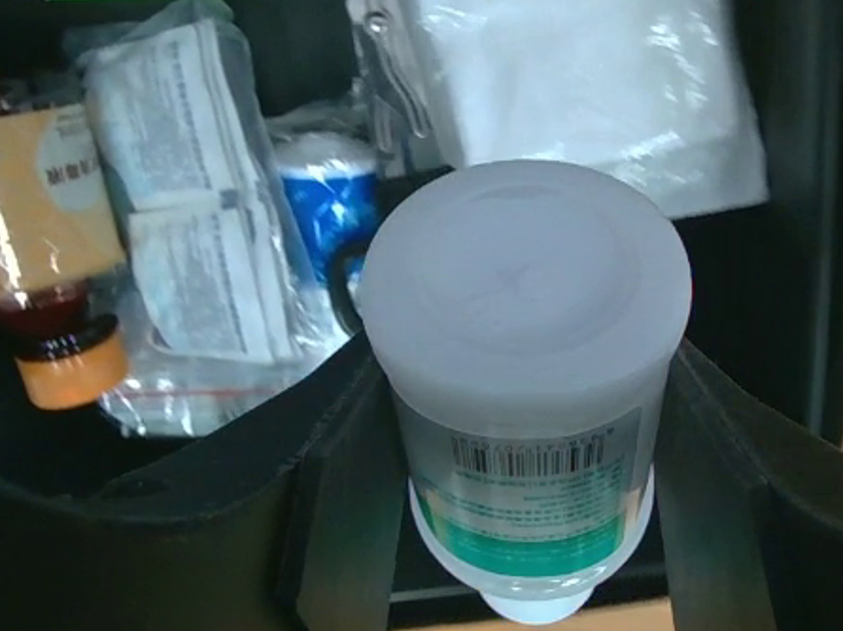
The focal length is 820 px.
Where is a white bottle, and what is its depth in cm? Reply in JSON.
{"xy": [524, 280], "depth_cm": 11.3}
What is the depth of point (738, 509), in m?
0.08
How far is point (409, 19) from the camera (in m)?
0.23
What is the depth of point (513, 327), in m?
0.11
